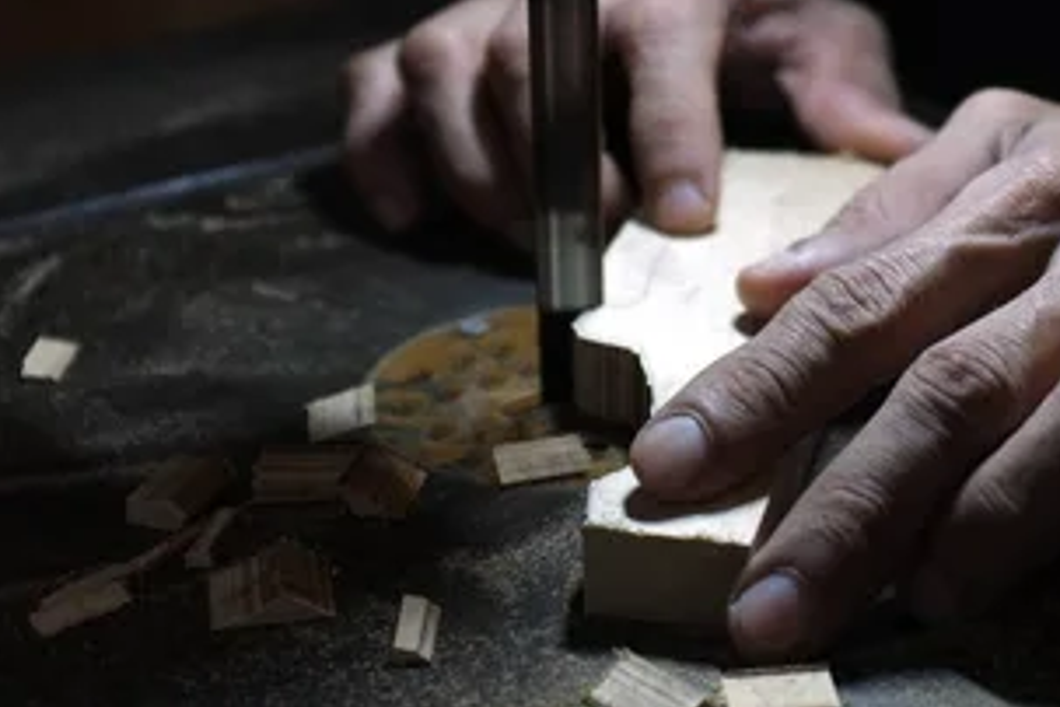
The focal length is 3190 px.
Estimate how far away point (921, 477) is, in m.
0.599
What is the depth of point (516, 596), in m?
0.608
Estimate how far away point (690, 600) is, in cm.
60.0
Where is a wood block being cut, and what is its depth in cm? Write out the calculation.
Position in the image: (662, 358)
Edges: (631, 617), (746, 152)
Size in pixels = √((746 − 631)² + (617 − 152)²) = 479 px
Actual size ≈ 10.0 cm
Depth = focal length × actual size ÷ size in pixels = 3190 × 10.0 ÷ 479 = 66.6 cm
